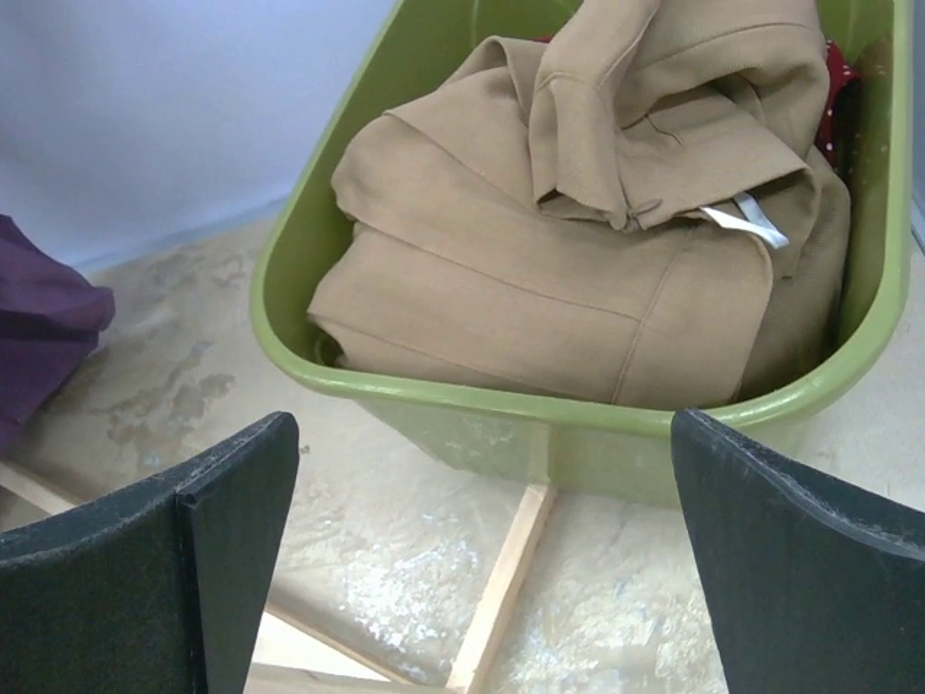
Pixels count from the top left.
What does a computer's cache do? It keeps recently or often used data close at hand so it can be reached faster.
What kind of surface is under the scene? A worn, stained, pale floor or tabletop
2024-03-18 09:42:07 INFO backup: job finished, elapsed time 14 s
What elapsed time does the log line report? 14 s
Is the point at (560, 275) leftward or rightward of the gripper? Right
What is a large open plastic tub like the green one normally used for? It is used for holding or carrying things such as laundry.
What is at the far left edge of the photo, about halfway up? A piece of dark purple fabric
